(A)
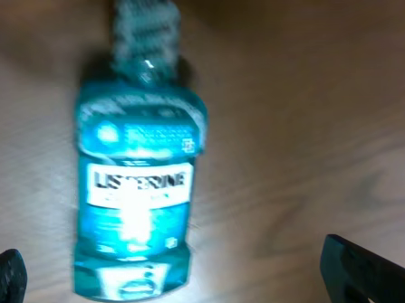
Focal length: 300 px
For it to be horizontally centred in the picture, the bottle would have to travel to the right.
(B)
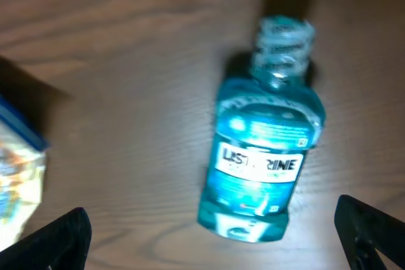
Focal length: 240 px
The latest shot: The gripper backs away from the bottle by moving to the left.
